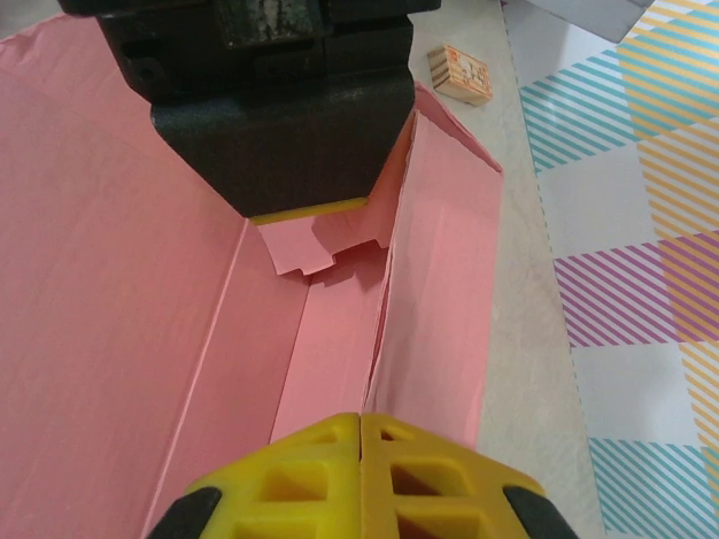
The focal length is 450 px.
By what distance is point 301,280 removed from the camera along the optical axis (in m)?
0.21

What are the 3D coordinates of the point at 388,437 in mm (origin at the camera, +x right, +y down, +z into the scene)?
(5, 30, 81)

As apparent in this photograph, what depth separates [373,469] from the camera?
6.8 cm

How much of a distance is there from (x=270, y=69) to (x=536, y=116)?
412 mm

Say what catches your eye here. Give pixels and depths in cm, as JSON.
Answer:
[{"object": "small tan tag", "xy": [461, 74], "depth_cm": 32.1}]

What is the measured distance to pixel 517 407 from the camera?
0.33 meters

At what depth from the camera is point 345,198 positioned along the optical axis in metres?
0.13

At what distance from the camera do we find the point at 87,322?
0.14m

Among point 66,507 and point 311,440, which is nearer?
point 311,440

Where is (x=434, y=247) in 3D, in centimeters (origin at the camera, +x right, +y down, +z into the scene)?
(1.9, -0.5, 11.3)

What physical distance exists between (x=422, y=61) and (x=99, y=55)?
21.8 centimetres

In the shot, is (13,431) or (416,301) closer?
(416,301)

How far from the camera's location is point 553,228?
439mm

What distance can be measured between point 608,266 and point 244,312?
35.3cm

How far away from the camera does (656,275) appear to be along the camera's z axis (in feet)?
1.26

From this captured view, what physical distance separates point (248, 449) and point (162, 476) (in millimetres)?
34

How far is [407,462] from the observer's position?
0.07 metres

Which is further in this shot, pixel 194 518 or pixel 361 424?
pixel 361 424
